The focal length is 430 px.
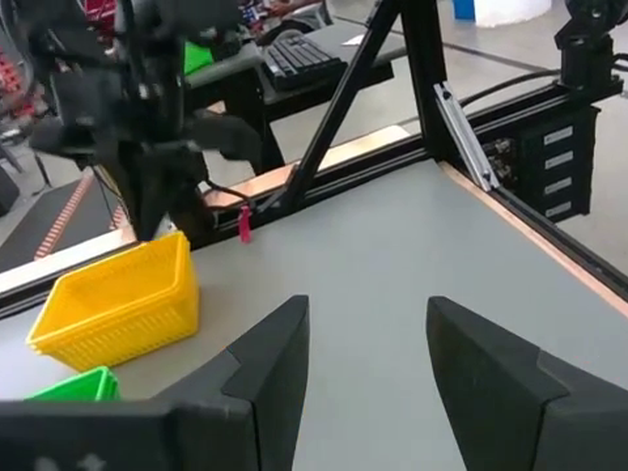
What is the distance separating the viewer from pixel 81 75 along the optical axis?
1.086ft

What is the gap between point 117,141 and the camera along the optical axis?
0.35m

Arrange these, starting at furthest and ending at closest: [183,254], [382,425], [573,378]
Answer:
1. [183,254]
2. [382,425]
3. [573,378]

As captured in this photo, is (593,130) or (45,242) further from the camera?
(45,242)

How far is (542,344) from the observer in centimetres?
31.6

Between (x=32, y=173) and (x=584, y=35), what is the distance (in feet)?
16.80

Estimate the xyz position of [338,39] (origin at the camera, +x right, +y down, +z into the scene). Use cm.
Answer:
(6.1, -48.9, 105.7)

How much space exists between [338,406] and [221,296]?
214 mm

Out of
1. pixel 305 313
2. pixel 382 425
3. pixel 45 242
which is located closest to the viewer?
pixel 305 313

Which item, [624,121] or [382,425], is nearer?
[382,425]

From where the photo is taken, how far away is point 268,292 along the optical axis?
18.58 inches

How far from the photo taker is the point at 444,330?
9.0 centimetres

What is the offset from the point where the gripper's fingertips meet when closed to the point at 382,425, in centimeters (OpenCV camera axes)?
(3.6, 11.9, 19.6)

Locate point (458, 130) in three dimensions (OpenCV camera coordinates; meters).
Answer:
(0.182, -0.132, 0.525)

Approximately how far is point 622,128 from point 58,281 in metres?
2.45

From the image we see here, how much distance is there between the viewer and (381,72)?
938 millimetres

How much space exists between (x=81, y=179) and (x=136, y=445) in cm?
439.7

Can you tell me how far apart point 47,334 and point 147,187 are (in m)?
0.20

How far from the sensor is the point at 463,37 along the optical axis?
3.87 metres

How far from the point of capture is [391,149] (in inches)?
24.49

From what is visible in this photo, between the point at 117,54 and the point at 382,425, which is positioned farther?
the point at 117,54

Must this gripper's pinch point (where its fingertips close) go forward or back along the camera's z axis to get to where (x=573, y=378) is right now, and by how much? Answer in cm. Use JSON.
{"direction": "back", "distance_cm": 4.7}

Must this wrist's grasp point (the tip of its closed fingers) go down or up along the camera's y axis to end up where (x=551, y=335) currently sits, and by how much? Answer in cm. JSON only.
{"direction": "down", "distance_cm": 5.8}

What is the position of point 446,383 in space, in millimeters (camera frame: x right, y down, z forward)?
(29, 32, 90)

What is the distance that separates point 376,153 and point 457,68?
10.085ft

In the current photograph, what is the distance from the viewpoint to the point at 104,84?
331 millimetres

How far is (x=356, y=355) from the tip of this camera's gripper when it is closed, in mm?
270
